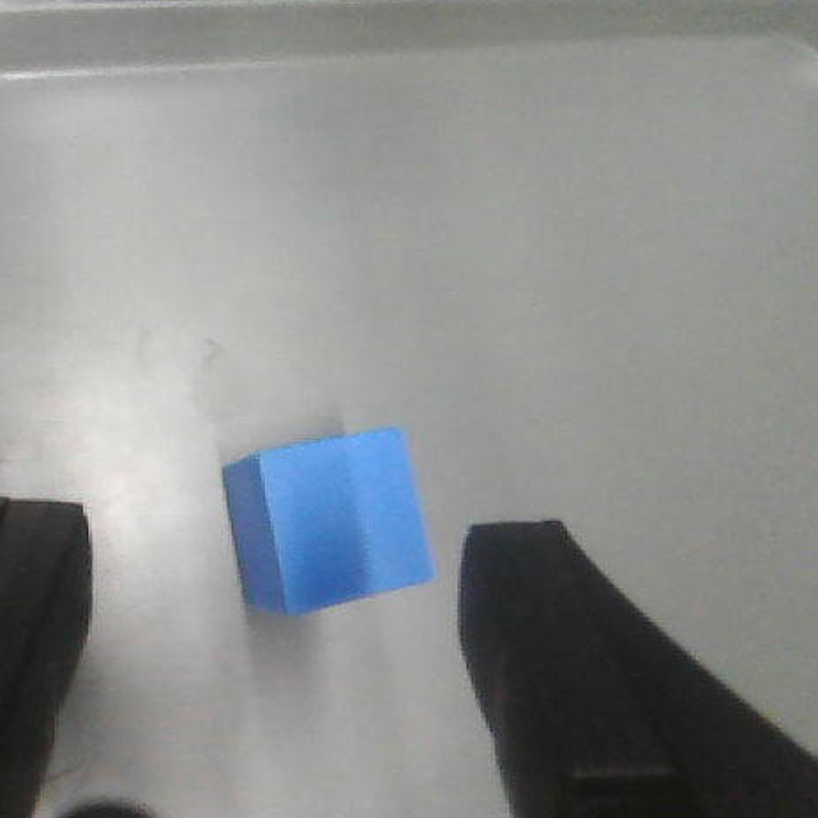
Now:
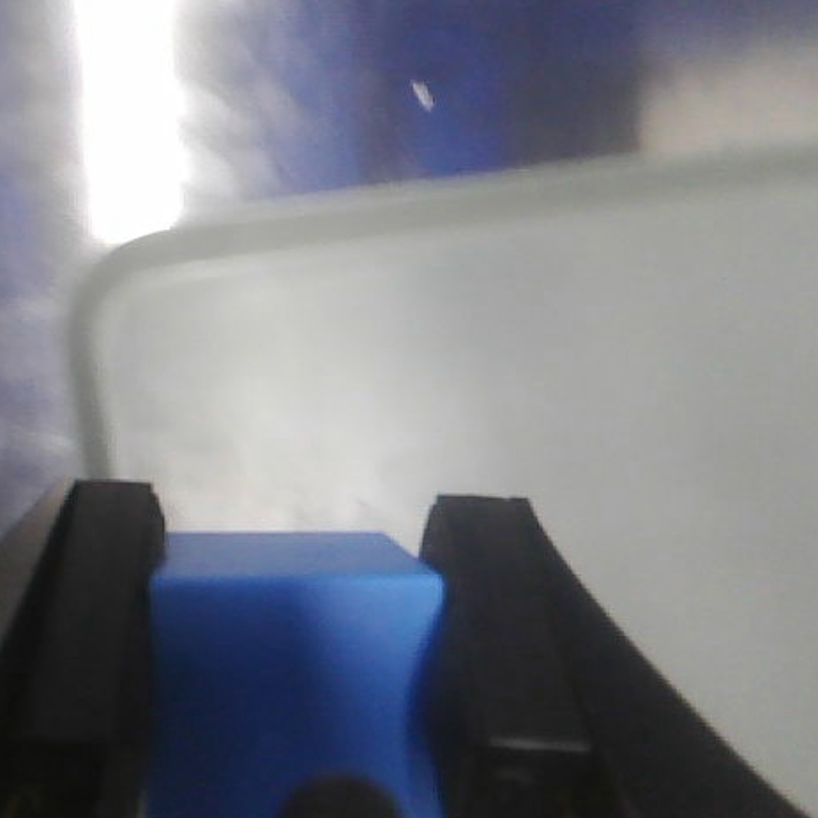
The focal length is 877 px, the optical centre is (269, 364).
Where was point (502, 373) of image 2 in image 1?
[357, 209]
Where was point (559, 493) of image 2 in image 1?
[412, 334]
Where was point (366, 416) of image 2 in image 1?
[213, 249]
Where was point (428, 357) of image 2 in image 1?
[279, 189]
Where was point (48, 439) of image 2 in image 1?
out of view
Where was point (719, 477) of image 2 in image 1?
[564, 321]
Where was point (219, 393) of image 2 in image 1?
[44, 219]
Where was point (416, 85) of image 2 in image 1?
out of view
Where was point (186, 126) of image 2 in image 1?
out of view
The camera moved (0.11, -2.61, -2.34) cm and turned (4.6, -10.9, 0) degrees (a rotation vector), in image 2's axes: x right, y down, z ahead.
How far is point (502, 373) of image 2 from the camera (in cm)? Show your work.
In image 1: (357, 209)
Lens distortion: small
Corrected for the turn = (357, 209) rotated by (-4.6, 10.9, 0) degrees = (529, 276)
Shift in y = 276 - 373 = -97 px
Pixels from centre = 276 - 364 = -88 px
Depth = (focal length × move down - pixels from centre × move ahead) / shift = (877 × (-2.61) - (-88) × (-2.34)) / (-97) = (-2288.97 - 205.92) / (-97) = -2494.89 / (-97) = 25.7 cm
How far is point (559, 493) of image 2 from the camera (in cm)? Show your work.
In image 1: (412, 334)
Lens distortion: small
Corrected for the turn = (412, 334) rotated by (-4.6, 10.9, 0) degrees = (591, 405)
Shift in y = 405 - 493 = -88 px
Pixels from centre = 405 - 364 = 41 px
Depth = (focal length × move down - pixels from centre × move ahead) / shift = (877 × (-2.61) - 41 × (-2.34)) / (-88) = (-2288.97 - (-95.94)) / (-88) = -2193.03 / (-88) = 24.9 cm
